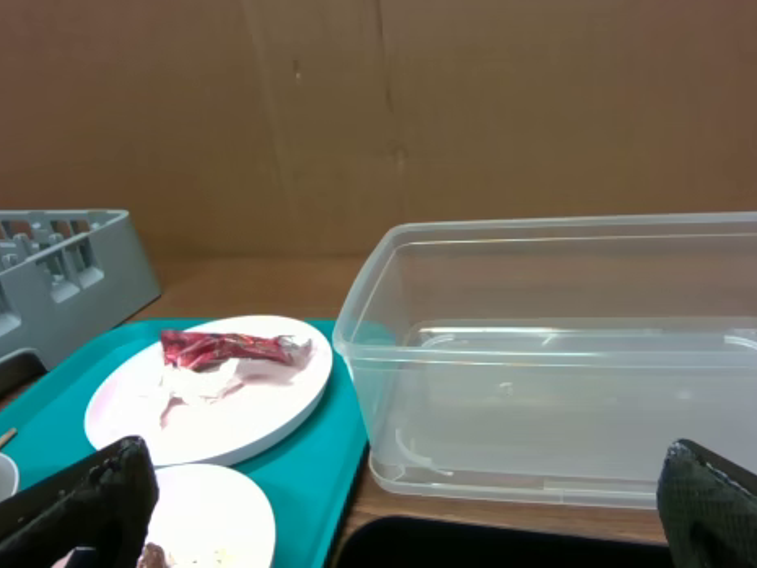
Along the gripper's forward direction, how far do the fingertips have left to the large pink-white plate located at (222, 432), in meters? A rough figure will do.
0.22 m
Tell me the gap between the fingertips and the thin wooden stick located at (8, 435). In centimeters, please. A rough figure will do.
44 cm
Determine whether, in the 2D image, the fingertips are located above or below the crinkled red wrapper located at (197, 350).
Below
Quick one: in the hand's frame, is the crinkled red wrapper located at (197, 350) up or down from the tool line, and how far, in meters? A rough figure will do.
Down 0.17 m
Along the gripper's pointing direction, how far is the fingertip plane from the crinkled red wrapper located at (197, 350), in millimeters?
306 mm
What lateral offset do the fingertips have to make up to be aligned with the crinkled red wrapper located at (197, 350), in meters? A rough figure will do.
Left 0.18 m
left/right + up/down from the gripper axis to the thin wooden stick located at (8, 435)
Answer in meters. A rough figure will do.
Left 0.31 m and down 0.21 m
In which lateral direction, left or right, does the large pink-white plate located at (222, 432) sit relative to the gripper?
Left
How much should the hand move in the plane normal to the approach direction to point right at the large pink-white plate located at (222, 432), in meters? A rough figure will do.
Left 0.13 m and down 0.19 m
